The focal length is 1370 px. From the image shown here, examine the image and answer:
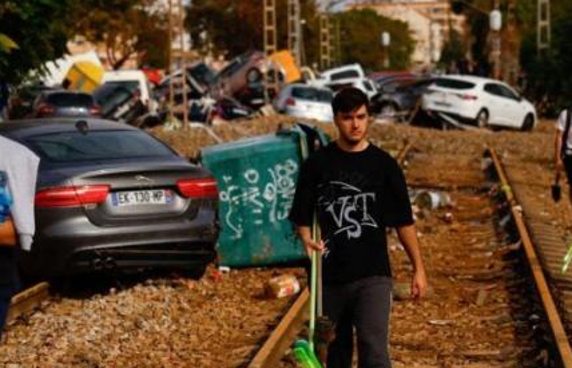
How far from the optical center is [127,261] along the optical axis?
11.2 m

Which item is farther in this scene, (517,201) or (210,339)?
(517,201)

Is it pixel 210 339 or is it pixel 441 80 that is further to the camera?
pixel 441 80

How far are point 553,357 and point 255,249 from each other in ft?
16.7

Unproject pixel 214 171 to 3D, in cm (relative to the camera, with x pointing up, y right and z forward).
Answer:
(12, -70, 1337)

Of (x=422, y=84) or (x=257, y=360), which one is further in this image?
(x=422, y=84)

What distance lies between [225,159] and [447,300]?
2.82 metres

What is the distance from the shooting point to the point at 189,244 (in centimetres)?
1152

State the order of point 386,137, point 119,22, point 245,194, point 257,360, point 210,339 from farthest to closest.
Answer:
point 119,22 > point 386,137 > point 245,194 > point 210,339 > point 257,360

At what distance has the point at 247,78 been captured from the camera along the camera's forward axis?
5332 cm

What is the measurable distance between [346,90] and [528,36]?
2819 inches

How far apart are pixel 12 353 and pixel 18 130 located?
368 centimetres

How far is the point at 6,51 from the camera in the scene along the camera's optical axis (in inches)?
853

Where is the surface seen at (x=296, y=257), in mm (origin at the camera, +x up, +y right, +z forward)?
(-713, 97, 13330)

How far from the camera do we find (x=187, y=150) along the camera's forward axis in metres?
31.0

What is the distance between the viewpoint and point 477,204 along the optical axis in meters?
21.2

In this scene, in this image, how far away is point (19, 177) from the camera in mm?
5321

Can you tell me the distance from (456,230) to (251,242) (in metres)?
4.97

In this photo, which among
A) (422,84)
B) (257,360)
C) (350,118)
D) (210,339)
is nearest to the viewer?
(350,118)

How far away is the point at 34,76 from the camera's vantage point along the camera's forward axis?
88.6 feet

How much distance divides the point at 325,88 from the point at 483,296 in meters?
33.2

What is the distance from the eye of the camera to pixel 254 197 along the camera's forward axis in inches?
522

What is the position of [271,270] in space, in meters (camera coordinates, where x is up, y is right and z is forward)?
(-0.85, -0.14, 13.50)
